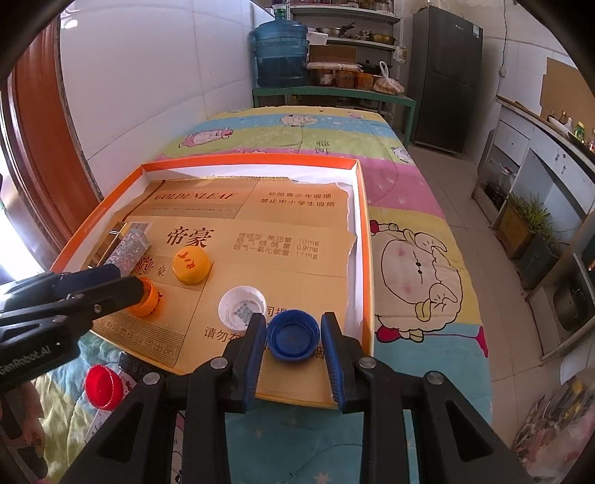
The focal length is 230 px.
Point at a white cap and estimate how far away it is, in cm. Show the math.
Location: (243, 305)
Edges: (220, 321), (261, 293)
Size in the image = √((261 - 220)² + (321 - 293)²) = 50 px
Actual size ≈ 3.1 cm
Distance = focal length · actual size / size in the image = 230 · 3.1 / 50 = 14.3 cm
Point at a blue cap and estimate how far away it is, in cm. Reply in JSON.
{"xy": [293, 336], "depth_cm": 12.7}
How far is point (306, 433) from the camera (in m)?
0.098
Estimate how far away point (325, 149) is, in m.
0.319
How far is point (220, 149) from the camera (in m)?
0.336
